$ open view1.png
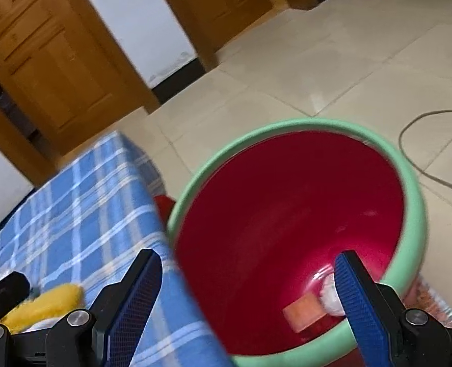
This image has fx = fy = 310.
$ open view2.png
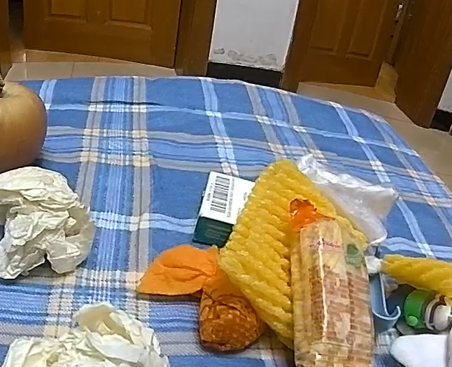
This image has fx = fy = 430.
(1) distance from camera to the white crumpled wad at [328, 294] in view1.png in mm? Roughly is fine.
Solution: Approximately 396 mm.
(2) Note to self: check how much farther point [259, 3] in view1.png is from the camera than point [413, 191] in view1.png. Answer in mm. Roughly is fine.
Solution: Approximately 1998 mm.
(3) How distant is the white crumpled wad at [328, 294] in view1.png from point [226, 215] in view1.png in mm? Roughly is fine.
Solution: Approximately 182 mm.
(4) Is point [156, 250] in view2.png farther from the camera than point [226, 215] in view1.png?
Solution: No.
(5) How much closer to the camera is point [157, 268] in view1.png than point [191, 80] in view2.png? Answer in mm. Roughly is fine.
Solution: 313 mm.
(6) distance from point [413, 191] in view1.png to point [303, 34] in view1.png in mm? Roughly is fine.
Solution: Approximately 1774 mm.
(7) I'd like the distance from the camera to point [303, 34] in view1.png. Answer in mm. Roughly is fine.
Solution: Approximately 1691 mm.
